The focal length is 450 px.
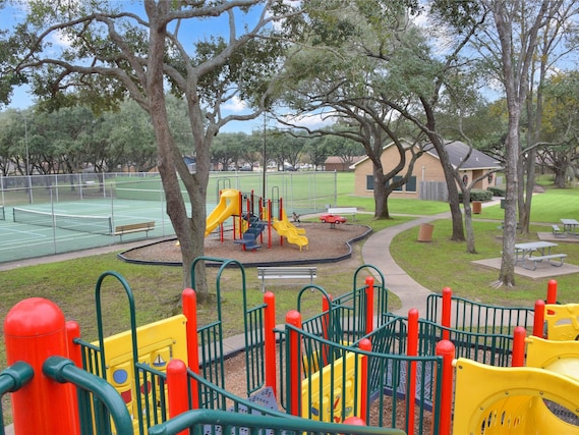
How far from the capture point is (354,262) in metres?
14.6

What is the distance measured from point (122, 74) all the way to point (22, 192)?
2766 centimetres

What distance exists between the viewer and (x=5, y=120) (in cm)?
4403

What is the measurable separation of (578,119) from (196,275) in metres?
19.3

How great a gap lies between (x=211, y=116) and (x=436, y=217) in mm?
19092

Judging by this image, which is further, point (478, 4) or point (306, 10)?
point (478, 4)

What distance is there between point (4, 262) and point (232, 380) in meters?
11.6

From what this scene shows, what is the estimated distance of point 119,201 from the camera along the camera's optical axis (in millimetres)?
38074

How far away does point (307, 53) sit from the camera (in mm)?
13382

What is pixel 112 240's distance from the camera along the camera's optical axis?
18.2 meters

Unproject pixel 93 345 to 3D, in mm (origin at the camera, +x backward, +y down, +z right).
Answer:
(-4222, 1213, -1858)

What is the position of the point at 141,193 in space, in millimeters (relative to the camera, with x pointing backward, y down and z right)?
(-38906, -2121, -12822)

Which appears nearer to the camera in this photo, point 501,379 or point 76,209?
point 501,379

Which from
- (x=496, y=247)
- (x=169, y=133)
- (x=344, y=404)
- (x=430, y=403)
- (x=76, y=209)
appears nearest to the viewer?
(x=344, y=404)

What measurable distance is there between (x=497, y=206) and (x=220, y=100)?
89.4ft

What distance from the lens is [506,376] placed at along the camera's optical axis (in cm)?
363

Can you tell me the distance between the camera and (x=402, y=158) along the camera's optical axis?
2421 cm

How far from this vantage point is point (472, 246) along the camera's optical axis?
15.7 meters

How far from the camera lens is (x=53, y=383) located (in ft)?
5.02

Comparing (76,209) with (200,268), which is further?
(76,209)

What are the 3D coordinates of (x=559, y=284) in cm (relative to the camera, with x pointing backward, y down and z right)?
(-1138, 166, 665)

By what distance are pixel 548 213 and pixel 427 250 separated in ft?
51.6

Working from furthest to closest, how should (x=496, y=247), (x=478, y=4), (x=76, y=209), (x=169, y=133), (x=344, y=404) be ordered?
(x=76, y=209)
(x=496, y=247)
(x=478, y=4)
(x=169, y=133)
(x=344, y=404)
